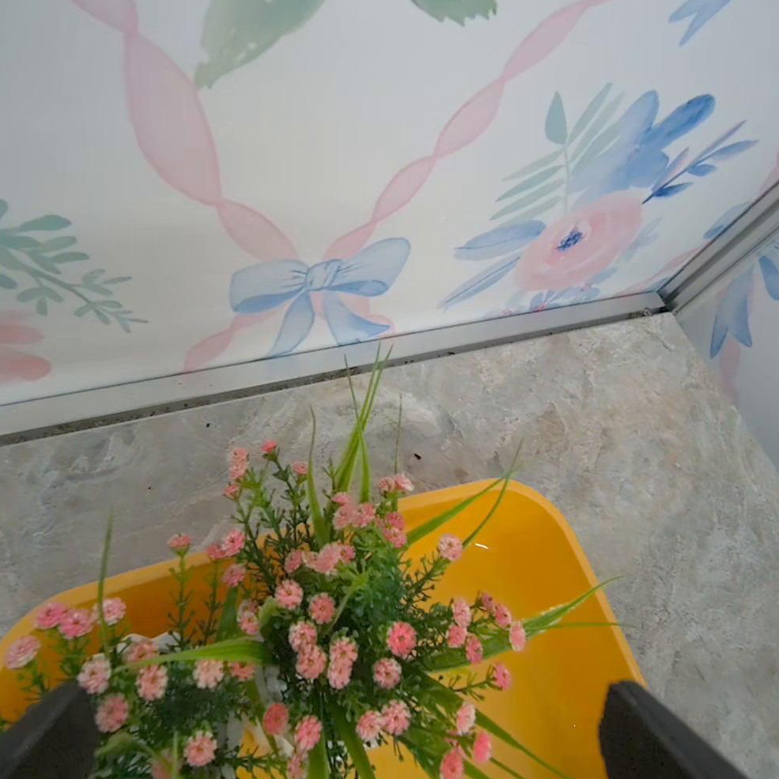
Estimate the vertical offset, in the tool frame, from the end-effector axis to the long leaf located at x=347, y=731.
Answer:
Down by 10.5 centimetres.
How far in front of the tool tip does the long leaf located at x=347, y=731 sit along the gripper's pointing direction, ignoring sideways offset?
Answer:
6.3 centimetres.
